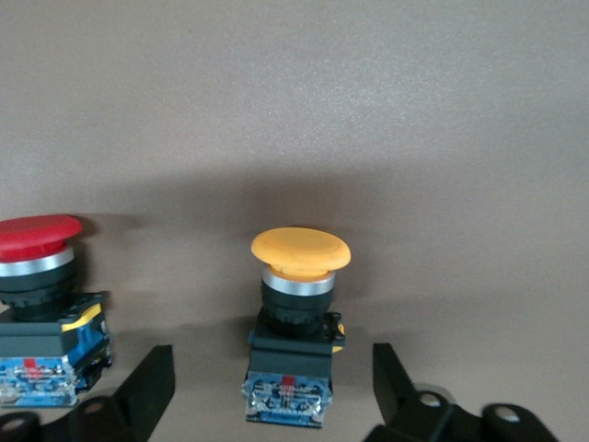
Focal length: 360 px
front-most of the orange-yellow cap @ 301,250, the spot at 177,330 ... the orange-yellow cap @ 301,250
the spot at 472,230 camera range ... 157 mm
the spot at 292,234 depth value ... 153 mm
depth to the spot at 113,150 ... 155 mm
